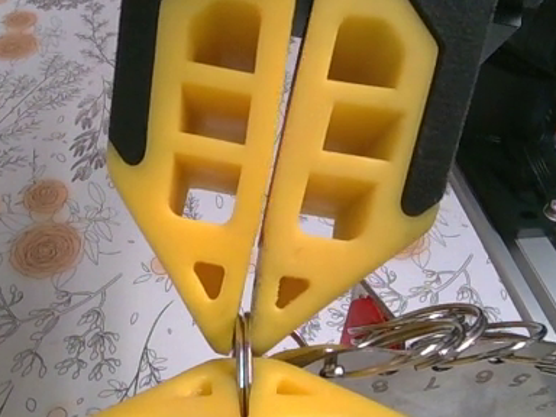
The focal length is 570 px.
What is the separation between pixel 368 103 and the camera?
0.284ft

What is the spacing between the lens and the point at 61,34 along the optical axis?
454mm

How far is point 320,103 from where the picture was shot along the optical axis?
0.086 metres

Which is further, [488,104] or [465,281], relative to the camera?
[488,104]

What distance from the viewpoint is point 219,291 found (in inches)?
3.65

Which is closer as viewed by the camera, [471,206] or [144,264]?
[144,264]

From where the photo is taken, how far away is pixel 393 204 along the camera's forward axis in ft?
0.296

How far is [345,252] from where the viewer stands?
0.299ft

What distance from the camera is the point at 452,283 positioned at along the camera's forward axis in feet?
1.075

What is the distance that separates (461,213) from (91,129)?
250 mm

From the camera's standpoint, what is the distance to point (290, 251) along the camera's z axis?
3.56 inches

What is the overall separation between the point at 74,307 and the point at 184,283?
219 mm

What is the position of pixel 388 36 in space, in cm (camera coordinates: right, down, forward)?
(1.7, -2.6, 8.7)

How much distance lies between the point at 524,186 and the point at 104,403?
285 mm

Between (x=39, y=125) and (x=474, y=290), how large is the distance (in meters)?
0.296

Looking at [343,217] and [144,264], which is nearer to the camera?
[343,217]

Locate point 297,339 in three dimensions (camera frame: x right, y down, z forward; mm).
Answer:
(8, 59, 261)
